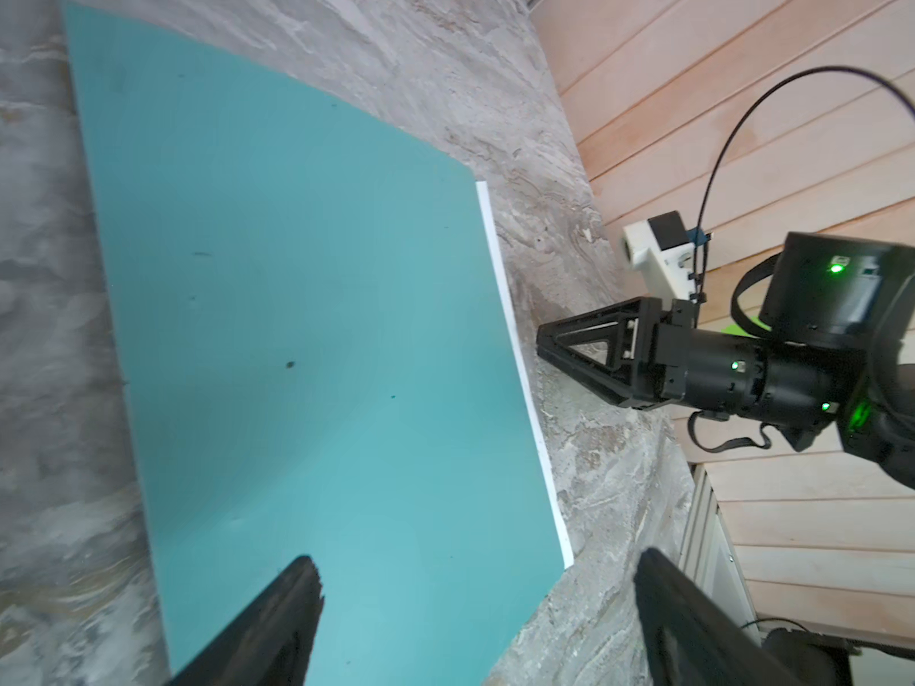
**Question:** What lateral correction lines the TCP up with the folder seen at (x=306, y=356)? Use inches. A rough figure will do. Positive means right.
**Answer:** -3

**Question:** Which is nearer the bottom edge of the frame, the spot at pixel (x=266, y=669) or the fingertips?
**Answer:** the spot at pixel (x=266, y=669)

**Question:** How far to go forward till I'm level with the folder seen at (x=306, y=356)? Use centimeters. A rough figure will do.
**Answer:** 11

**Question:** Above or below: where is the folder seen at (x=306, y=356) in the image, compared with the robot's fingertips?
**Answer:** above

